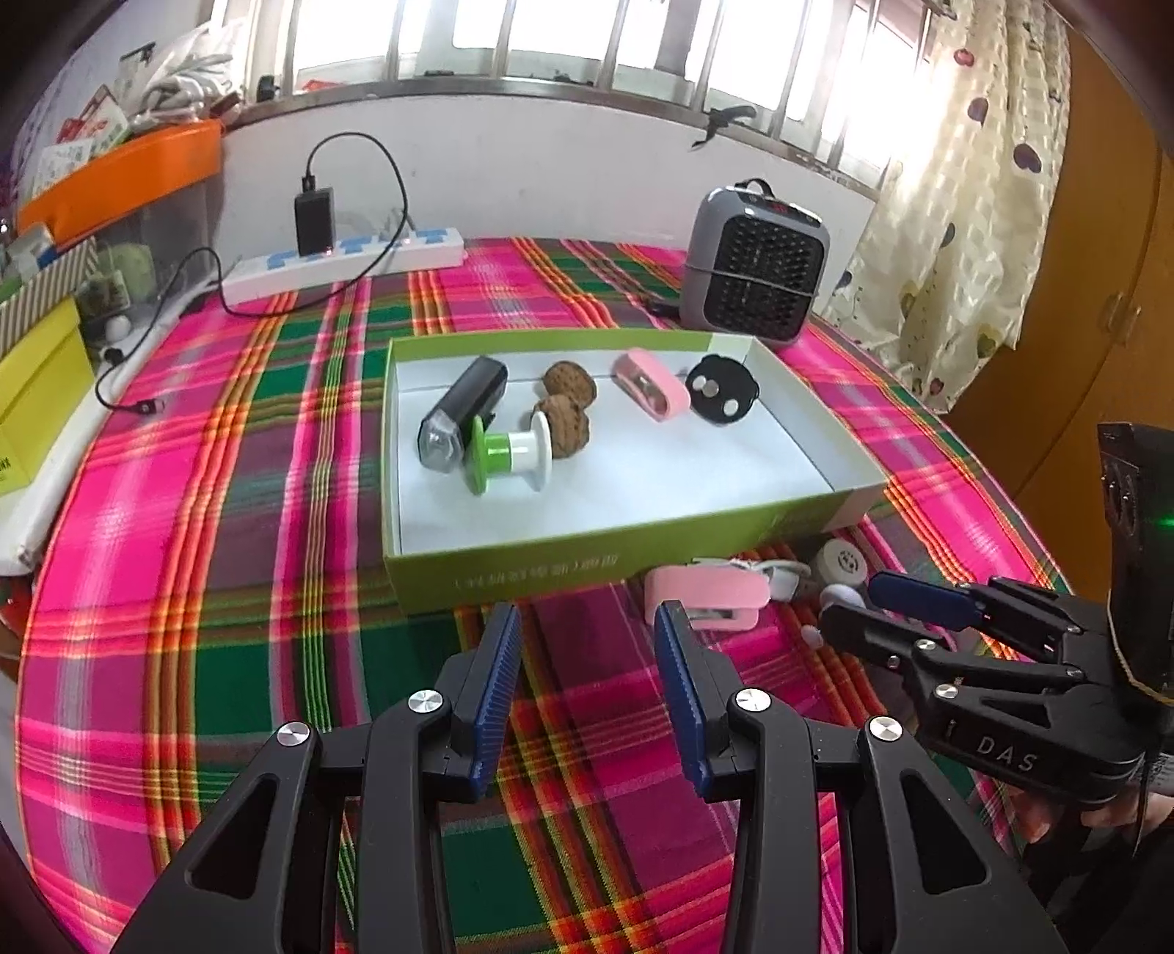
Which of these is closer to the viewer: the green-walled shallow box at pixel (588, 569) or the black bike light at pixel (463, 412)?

The nearer one is the green-walled shallow box.

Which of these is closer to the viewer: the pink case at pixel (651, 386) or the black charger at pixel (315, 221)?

The nearer one is the pink case.

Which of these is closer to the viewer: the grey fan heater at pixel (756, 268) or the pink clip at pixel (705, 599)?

The nearer one is the pink clip.

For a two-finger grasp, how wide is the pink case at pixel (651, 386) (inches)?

Maybe 1.1in.

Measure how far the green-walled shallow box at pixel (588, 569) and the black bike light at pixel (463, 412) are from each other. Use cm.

My estimate is 9.1cm.

